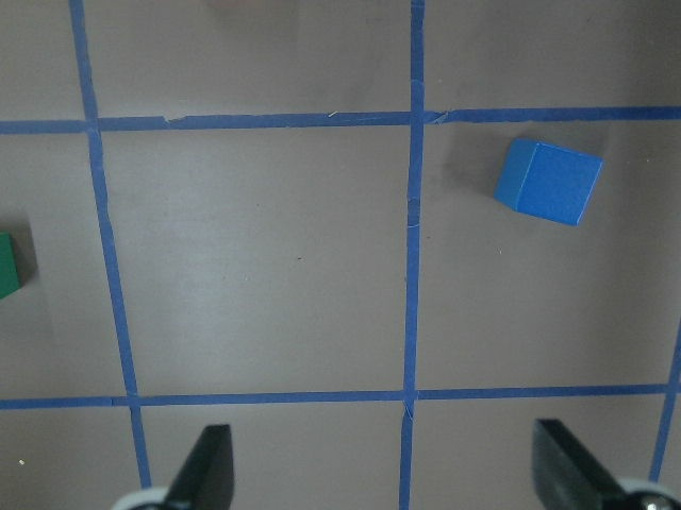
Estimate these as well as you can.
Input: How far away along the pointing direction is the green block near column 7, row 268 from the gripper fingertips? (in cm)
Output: The green block near column 7, row 268: 23.5 centimeters.
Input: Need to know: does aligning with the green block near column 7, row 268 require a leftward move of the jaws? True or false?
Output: True.
